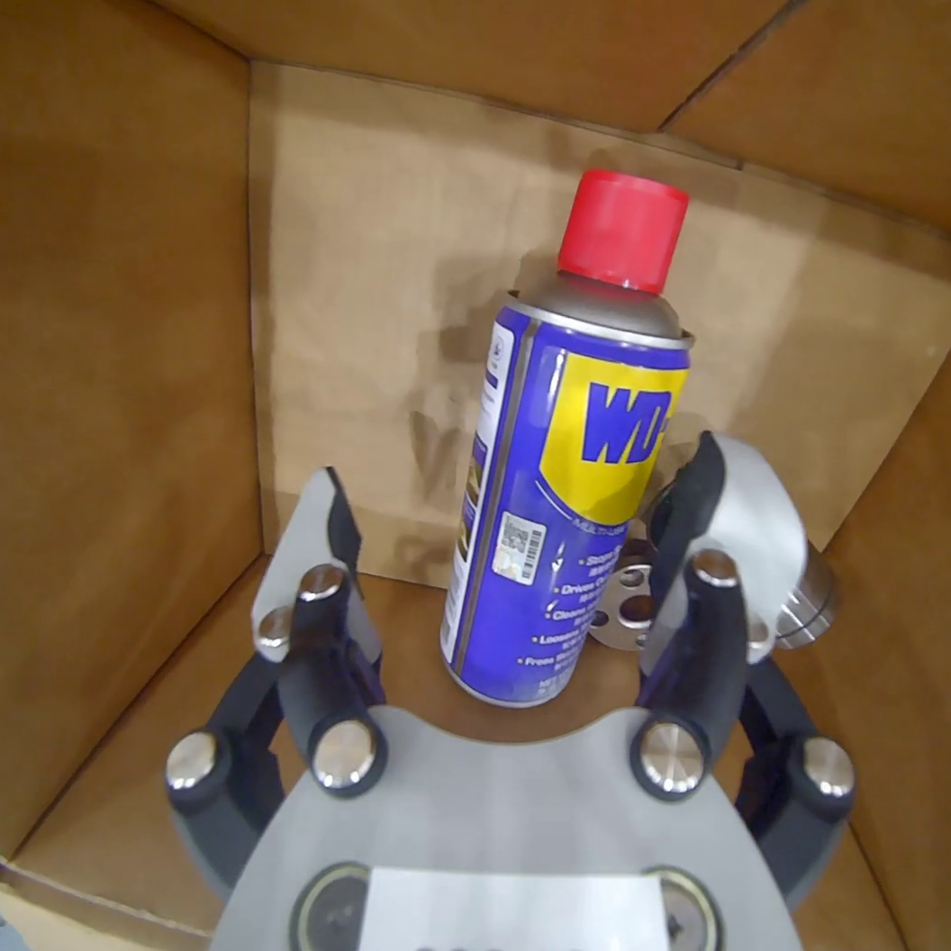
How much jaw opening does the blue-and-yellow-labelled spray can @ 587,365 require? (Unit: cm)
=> Roughly 5.7 cm.
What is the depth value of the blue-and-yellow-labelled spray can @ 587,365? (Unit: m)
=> Roughly 0.113 m.
